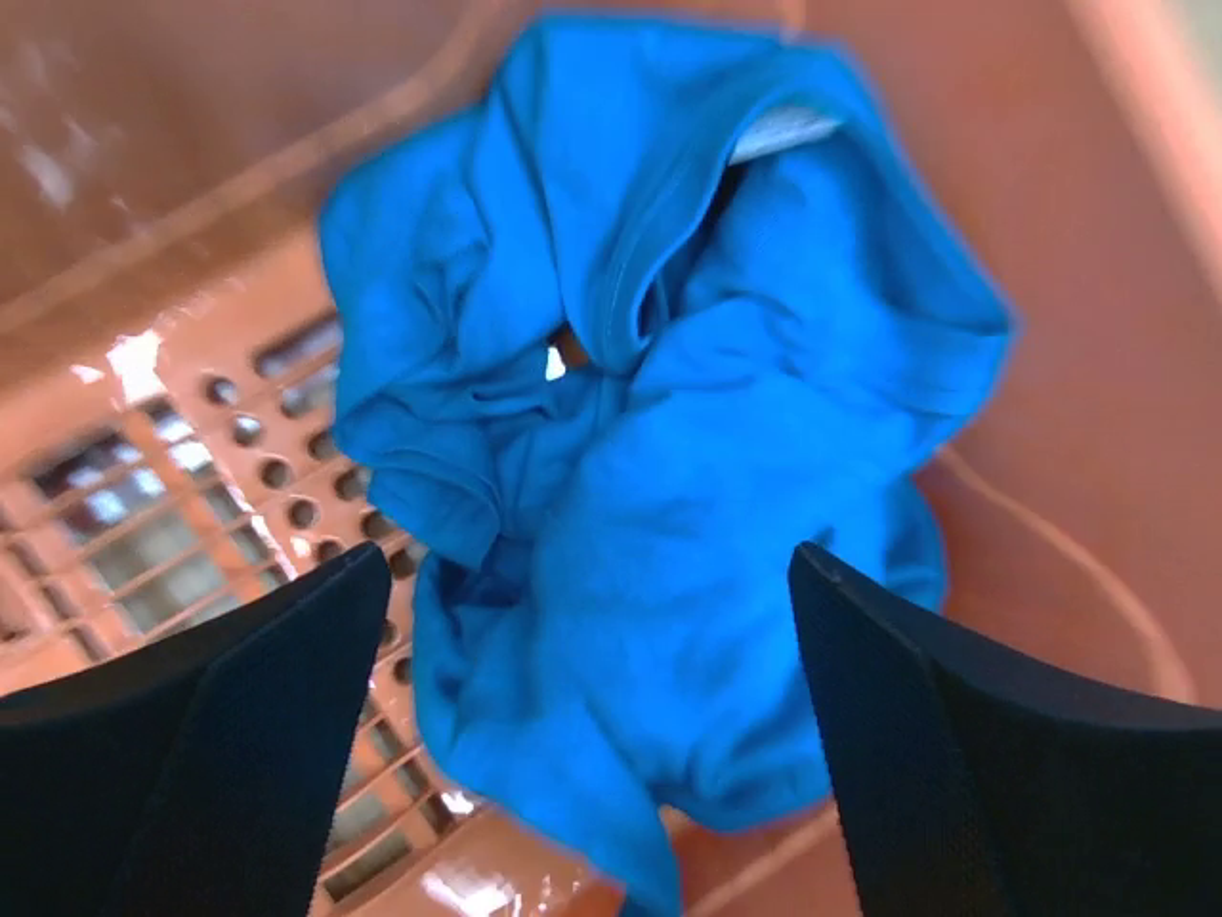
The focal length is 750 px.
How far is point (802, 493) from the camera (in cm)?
19.0
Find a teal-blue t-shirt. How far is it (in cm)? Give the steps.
Pixel: (669, 480)
Edge pixels: (414, 620), (936, 208)
Size in pixels = √((936 - 414)² + (620 - 208)²) = 665 px
Real size ≈ 17.5 cm
Depth = focal length × real size / size in pixels = 750 × 17.5 / 665 = 19.7 cm
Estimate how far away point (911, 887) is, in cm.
8.9
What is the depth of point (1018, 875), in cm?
6.6
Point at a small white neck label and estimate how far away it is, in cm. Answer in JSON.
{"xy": [783, 134], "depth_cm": 16.9}
